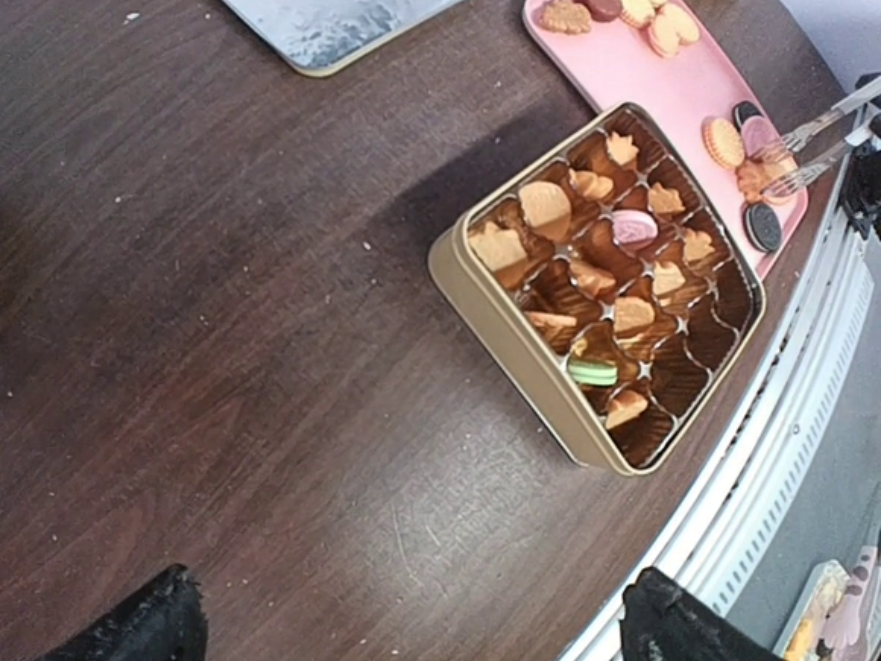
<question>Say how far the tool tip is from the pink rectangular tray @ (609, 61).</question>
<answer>Approx. 43 cm</answer>
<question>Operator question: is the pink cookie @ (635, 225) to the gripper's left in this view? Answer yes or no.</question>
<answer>No</answer>
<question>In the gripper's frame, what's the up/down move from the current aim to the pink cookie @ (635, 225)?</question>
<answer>Up by 3 cm</answer>
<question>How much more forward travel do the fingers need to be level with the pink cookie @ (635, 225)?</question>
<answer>Approx. 24 cm</answer>
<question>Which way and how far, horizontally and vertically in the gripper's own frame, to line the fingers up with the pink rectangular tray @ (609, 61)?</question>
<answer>Right by 16 cm; up by 15 cm</answer>
